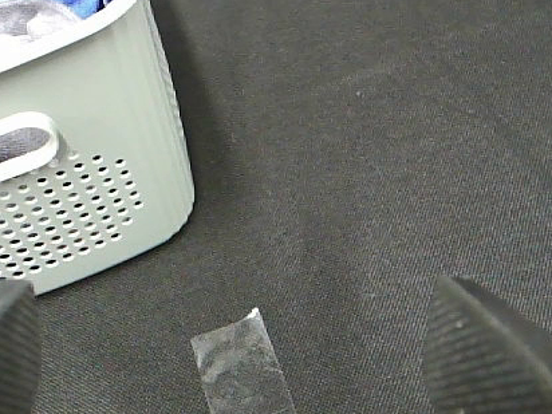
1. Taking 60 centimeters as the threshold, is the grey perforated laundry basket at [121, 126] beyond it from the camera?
nope
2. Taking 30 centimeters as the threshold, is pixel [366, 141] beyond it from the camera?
yep
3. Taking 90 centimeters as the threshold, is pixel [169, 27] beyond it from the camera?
nope
